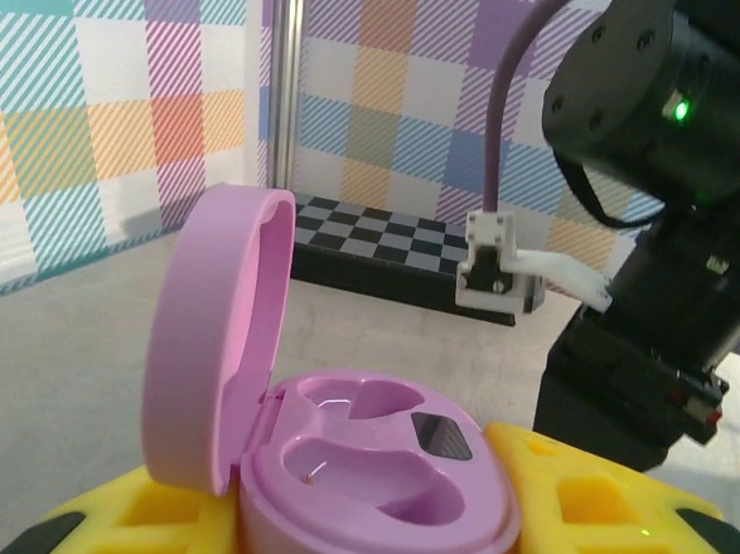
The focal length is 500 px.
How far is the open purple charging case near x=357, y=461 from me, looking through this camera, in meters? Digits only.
0.071
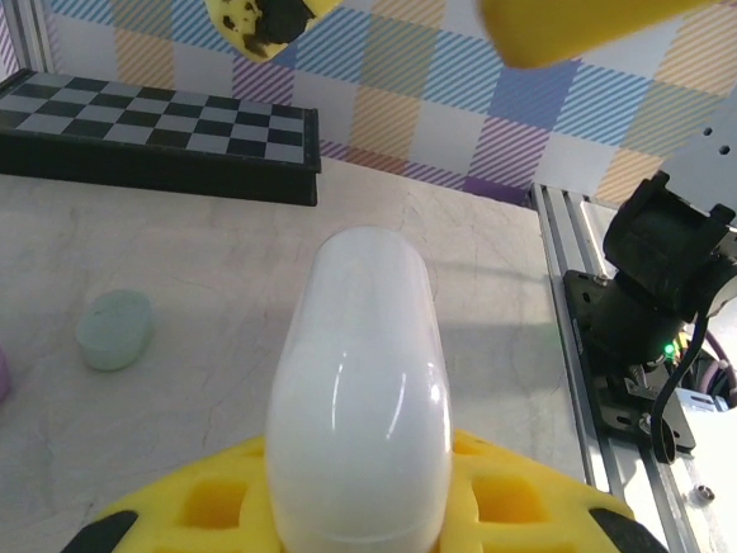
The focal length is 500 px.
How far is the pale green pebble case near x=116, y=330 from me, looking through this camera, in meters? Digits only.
0.320
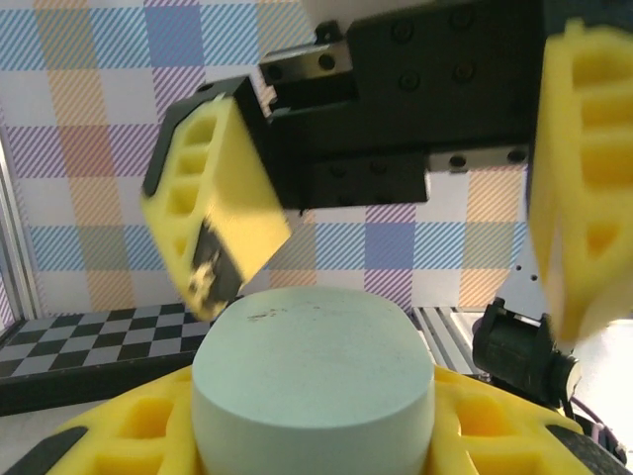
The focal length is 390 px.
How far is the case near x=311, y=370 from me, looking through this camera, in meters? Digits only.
0.065
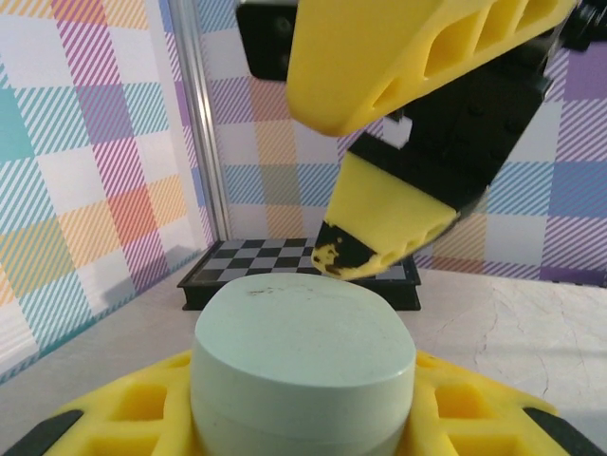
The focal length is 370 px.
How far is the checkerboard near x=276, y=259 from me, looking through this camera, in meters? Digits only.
0.620
